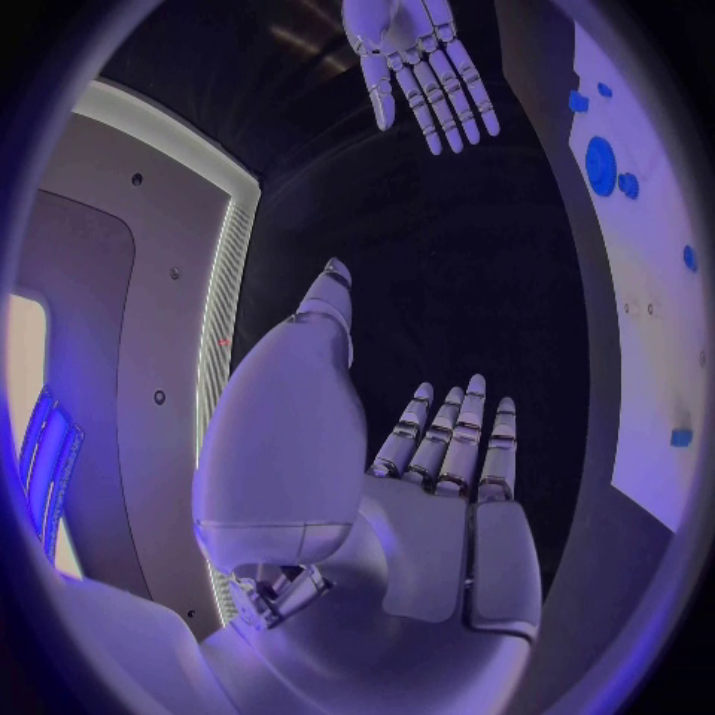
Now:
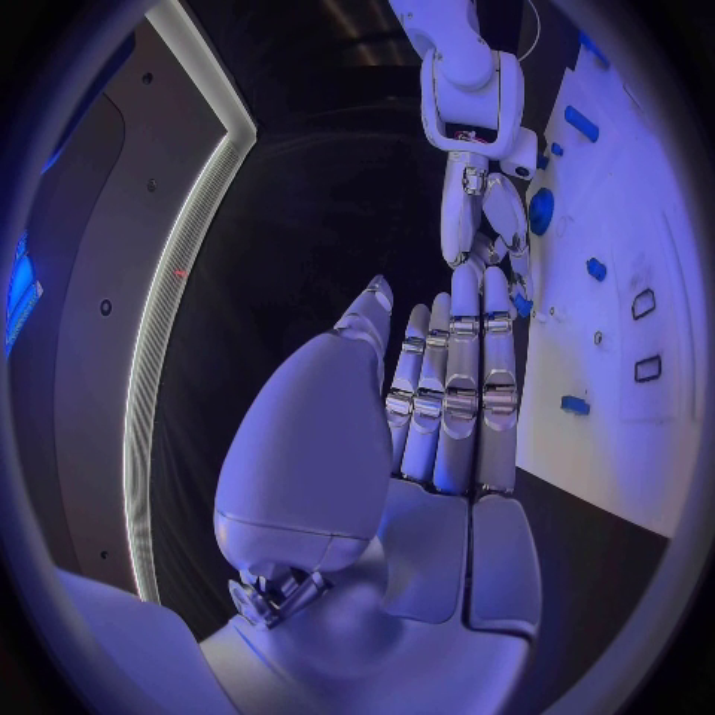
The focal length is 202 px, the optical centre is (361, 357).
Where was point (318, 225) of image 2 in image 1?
[344, 253]
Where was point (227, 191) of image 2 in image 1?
[247, 250]
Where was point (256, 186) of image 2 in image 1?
[274, 236]
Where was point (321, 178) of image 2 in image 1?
[333, 203]
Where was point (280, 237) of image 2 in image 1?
[310, 278]
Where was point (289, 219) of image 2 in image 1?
[314, 257]
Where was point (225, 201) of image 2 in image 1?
[248, 261]
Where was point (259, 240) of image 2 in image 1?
[290, 288]
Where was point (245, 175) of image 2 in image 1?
[259, 228]
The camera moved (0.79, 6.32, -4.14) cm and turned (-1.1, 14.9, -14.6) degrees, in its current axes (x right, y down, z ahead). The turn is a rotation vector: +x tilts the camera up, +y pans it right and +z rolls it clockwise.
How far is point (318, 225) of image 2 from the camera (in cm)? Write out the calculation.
Same point in image 1: (344, 253)
Lens distortion: too large to triangulate
Estimated depth ≈ 74.9 cm
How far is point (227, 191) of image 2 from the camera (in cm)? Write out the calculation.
Same point in image 1: (247, 250)
Lens distortion: too large to triangulate
Estimated depth ≈ 104.6 cm
